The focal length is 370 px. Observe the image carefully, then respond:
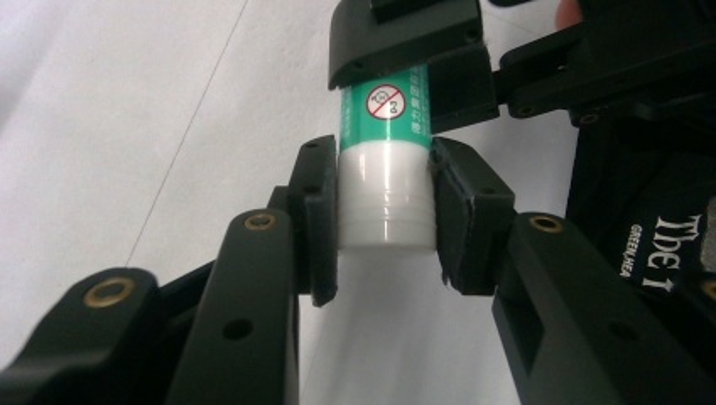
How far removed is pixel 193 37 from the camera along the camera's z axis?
184 millimetres

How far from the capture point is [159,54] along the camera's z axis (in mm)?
180

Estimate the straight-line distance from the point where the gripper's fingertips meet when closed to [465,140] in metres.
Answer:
0.110

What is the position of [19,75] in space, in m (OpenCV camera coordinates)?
(-0.156, -0.059, 0.168)

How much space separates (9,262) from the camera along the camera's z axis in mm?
154

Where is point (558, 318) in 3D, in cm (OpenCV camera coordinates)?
(3.0, 1.8, 5.5)

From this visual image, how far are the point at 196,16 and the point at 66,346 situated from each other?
18.7cm

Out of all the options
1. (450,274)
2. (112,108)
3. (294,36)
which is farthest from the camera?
(294,36)

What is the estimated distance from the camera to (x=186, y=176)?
0.562 feet

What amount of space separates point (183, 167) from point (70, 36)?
0.085 meters

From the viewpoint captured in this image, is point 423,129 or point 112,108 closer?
point 423,129

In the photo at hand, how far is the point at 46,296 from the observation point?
15.3 centimetres

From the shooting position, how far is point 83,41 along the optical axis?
175 mm

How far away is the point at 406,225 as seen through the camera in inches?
3.17

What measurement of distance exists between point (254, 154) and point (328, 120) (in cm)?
4.1

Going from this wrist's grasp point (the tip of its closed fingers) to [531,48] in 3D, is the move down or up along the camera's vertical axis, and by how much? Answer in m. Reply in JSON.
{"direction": "up", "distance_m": 0.043}

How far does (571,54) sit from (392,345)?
0.137m

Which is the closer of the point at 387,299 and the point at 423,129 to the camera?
the point at 423,129

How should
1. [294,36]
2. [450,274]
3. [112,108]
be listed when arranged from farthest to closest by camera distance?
[294,36]
[112,108]
[450,274]

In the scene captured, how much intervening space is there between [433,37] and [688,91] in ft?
0.272

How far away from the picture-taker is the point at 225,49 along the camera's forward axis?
0.186 meters

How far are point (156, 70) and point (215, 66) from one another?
0.091ft

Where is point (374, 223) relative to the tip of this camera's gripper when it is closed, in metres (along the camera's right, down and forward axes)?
(-0.001, 0.009, -0.027)

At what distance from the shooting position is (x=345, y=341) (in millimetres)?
169

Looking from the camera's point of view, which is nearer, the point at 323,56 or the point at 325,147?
the point at 325,147

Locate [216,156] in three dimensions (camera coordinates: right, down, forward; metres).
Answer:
(-0.068, -0.022, 0.175)

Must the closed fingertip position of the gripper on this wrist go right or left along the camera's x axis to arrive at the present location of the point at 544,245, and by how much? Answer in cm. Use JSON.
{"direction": "right", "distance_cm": 2.9}
